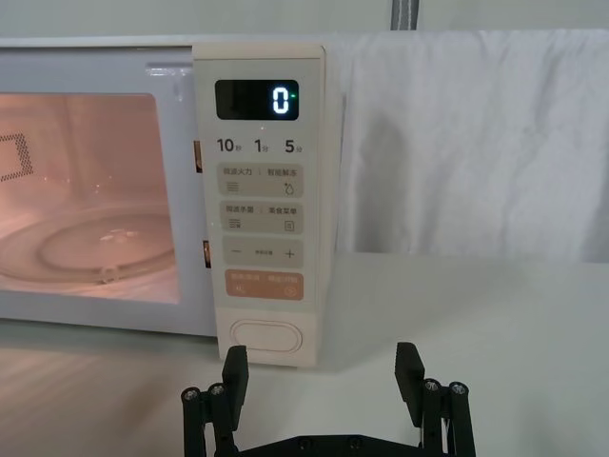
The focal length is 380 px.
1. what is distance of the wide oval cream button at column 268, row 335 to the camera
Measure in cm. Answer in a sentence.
The camera sees the wide oval cream button at column 268, row 335 at a depth of 30 cm.
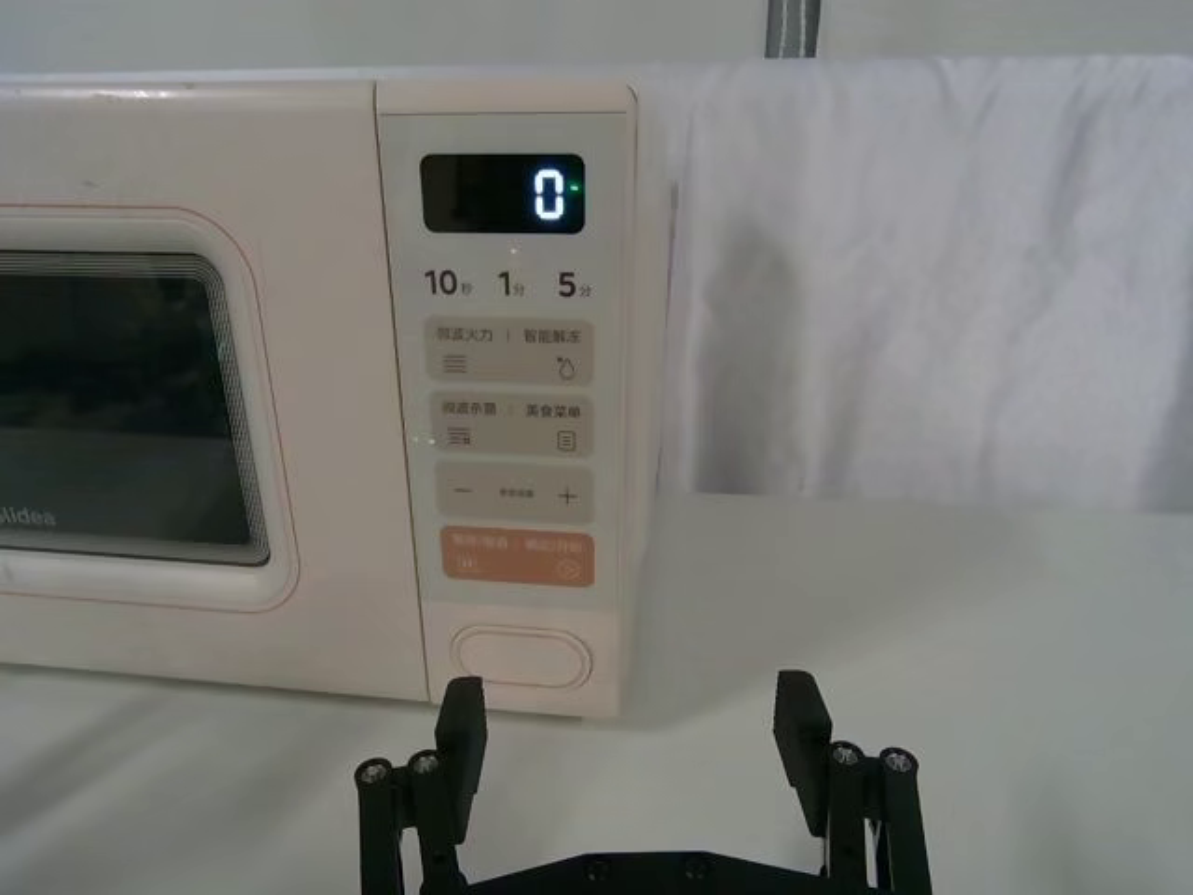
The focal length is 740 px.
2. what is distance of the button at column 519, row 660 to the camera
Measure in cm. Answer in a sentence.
The camera sees the button at column 519, row 660 at a depth of 30 cm.
